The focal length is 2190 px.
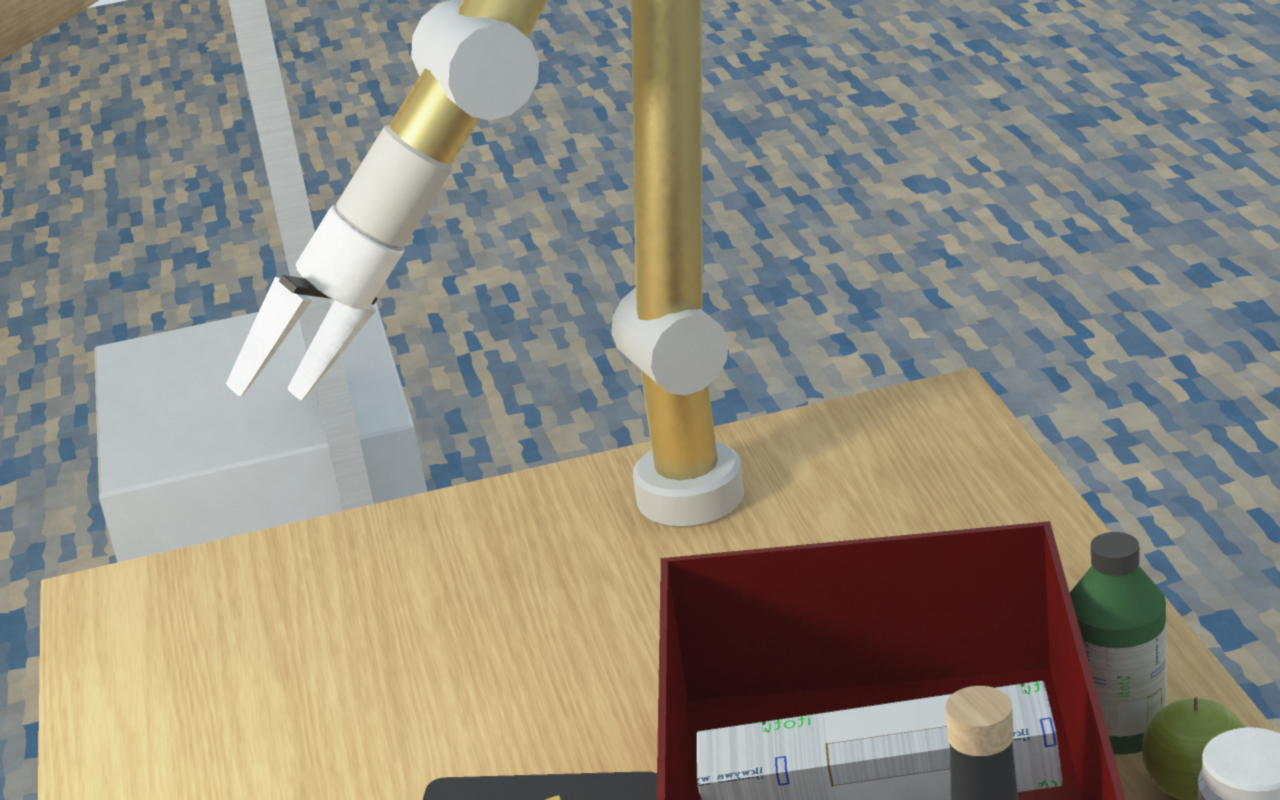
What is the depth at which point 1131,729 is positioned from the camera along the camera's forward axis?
4.623 feet

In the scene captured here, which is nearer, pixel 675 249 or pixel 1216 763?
pixel 1216 763

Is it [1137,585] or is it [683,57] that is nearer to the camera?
[1137,585]

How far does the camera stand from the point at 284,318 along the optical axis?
4.906ft

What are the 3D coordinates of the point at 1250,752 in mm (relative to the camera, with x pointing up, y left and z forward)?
(-201, -348, 1247)

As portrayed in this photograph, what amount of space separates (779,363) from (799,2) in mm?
1668

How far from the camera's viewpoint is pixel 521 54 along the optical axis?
57.79 inches

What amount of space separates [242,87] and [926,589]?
3594 millimetres

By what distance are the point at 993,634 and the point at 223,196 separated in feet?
9.926

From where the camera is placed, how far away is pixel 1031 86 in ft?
13.932

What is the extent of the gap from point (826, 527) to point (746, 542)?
0.063 metres

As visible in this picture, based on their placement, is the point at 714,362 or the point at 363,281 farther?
the point at 714,362

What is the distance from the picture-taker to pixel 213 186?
4.323 meters

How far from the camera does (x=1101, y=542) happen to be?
138.1 cm

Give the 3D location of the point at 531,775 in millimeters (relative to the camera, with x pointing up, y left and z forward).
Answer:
(-251, 73, 1463)

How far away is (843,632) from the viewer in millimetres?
1491

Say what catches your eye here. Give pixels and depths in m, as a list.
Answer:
- bottle (1123, 638): 1.374 m

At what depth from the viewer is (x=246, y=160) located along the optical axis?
4.423m
